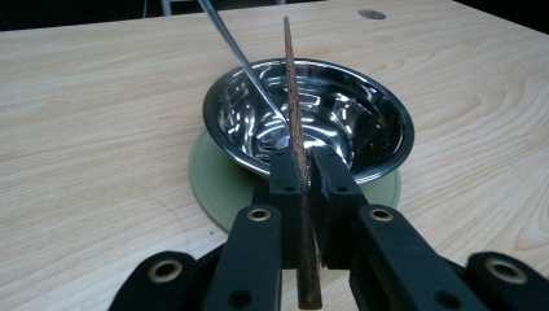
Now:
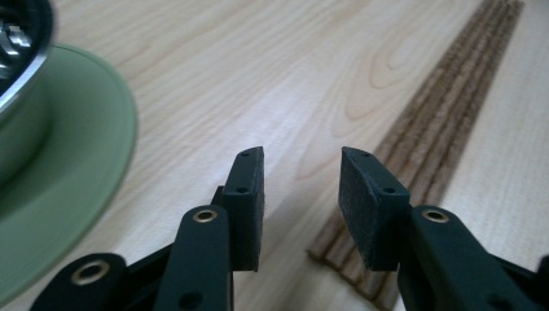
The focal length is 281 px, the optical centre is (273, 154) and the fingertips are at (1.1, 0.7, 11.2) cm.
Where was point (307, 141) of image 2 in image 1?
[520, 227]
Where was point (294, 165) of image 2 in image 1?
[512, 238]
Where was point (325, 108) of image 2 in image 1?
[531, 208]
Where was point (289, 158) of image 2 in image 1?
[507, 232]
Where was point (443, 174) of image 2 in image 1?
out of view
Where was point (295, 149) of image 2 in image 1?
[512, 229]
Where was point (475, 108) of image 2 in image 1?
out of view
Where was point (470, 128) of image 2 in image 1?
out of view
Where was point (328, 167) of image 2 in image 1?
[539, 249]
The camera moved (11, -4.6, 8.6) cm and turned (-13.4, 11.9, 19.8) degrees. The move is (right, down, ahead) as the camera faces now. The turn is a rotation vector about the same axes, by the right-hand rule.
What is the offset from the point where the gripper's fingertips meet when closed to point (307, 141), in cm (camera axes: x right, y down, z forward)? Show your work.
Match in image 1: (520, 227)
Lens distortion: small
Without the rotation = (520, 227) rotated by (13.4, -11.9, -19.8) degrees = (430, 89)
Parallax in x = 430 - 307 = 123 px
Pixels from centre = 430 - 273 = 157 px
Depth = (focal length * move right - pixels from centre * move ahead) / parallax = (281 * 11 - 157 * 8.6) / 123 = (3091 - 1350.2) / 123 = 1740.8 / 123 = 14.2 cm
Right of the camera = (x - centre x) * depth / focal length = (307 - 273) * 14.2 / 281 = 1.7 cm
Down from the camera = (y - centre y) * depth / focal length = (141 - 154) * 14.2 / 281 = -0.7 cm
From the fingertips = (right, down, depth) - fingertips = (1.7, -0.7, 14.2) - (1.1, 0.7, 11.2) = (0.6, -1.4, 3.0) cm
Between the fingers? no
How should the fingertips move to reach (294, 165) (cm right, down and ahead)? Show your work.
Match in image 1: (512, 238)
Lens distortion: small
Without the rotation = (512, 238) rotated by (13.4, -11.9, -19.8) degrees = (426, 101)
Parallax in x = 426 - 294 = 132 px
Pixels from centre = 426 - 273 = 153 px
Depth = (focal length * move right - pixels from centre * move ahead) / parallax = (281 * 11 - 153 * 8.6) / 132 = (3091 - 1315.8) / 132 = 1775.2 / 132 = 13.4 cm
Right of the camera = (x - centre x) * depth / focal length = (294 - 273) * 13.4 / 281 = 1.0 cm
Down from the camera = (y - centre y) * depth / focal length = (165 - 154) * 13.4 / 281 = 0.5 cm
From the fingertips = (right, down, depth) - fingertips = (1.0, 0.5, 13.4) - (1.1, 0.7, 11.2) = (-0.1, -0.2, 2.2) cm
Between the fingers? no
